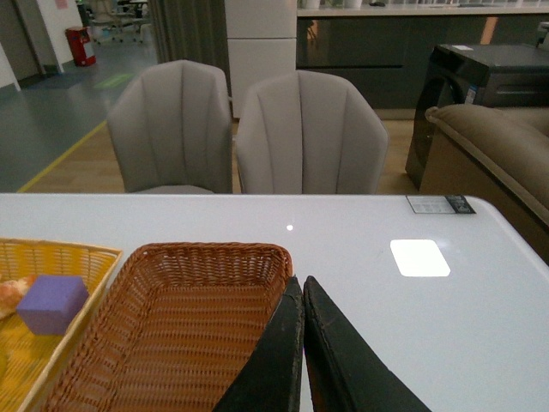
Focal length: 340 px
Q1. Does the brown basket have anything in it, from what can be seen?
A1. It looks empty.

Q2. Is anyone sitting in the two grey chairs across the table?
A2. No, both are unoccupied.

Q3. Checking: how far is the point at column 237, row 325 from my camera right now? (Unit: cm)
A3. 47.1 cm

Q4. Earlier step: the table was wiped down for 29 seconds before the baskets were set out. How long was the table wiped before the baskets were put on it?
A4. The table was wiped for 29 seconds.

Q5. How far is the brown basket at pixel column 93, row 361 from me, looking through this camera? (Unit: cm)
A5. 39.1 cm

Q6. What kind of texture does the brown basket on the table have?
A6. It has a woven, wicker-like texture.

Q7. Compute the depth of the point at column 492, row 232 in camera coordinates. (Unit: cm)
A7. 70.3 cm

